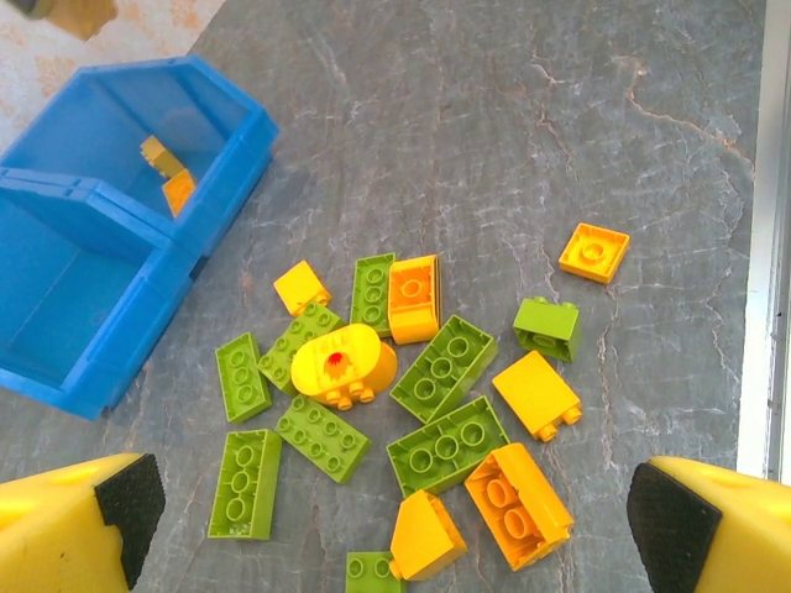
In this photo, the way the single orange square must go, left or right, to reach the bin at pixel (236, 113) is left.
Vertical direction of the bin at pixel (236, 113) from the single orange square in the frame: up
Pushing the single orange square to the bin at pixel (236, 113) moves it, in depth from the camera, farther
